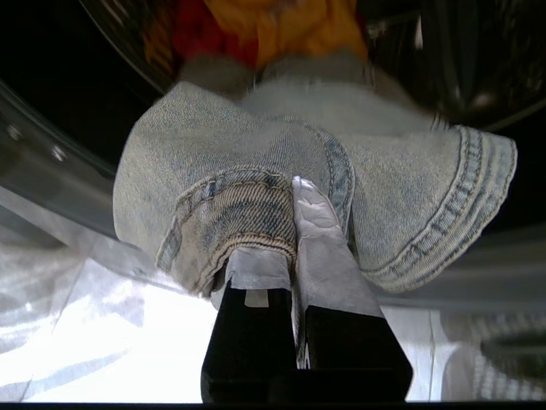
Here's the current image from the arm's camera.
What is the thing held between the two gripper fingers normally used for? Wearing as clothing
Camera distance of the spot at pixel [435, 370]? A rough figure will do. 646 millimetres
Camera distance of the orange garment at [280, 23]? A rough figure will do. 478 millimetres
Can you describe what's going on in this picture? A gripper with silvery-tipped fingers is pinching a piece of faded blue denim at the round opening of what looks like a washer or dryer. More clothes, in red and yellow-orange, lie further inside the dark drum. Shiny, clear plastic-like material shows brightly in the lower left.
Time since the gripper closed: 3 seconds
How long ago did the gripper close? 3 seconds ago
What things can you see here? Denim garment, red and yellow-orange clothes, metal drum, gripper fingers, shiny plastic-like material
